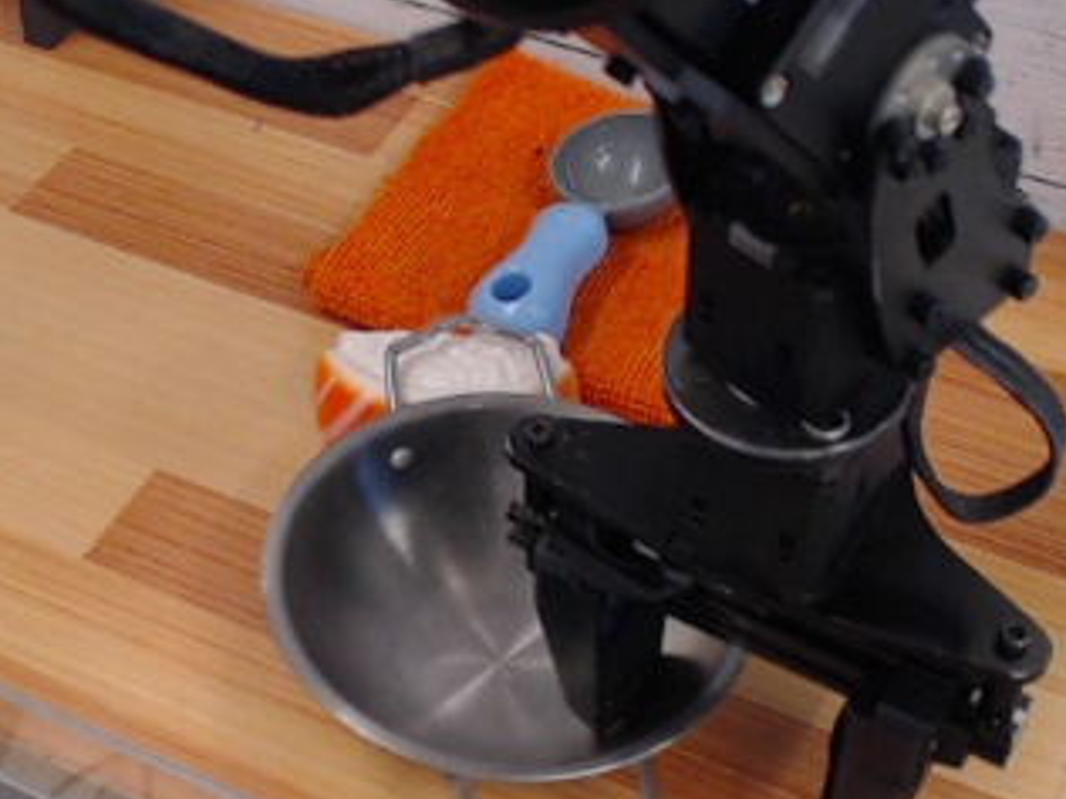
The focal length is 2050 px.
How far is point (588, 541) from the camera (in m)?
0.380
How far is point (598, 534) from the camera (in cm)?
37.8
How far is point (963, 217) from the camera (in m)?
0.289
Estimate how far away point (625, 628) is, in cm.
40.1
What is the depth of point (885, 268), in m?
0.281
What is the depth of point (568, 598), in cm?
38.1
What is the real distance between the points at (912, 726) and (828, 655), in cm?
2.1
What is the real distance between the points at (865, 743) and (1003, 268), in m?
0.095
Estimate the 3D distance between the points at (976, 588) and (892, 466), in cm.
2.6
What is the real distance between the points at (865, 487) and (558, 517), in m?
0.061
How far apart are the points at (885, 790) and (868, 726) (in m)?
0.017
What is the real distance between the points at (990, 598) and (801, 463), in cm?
5.7
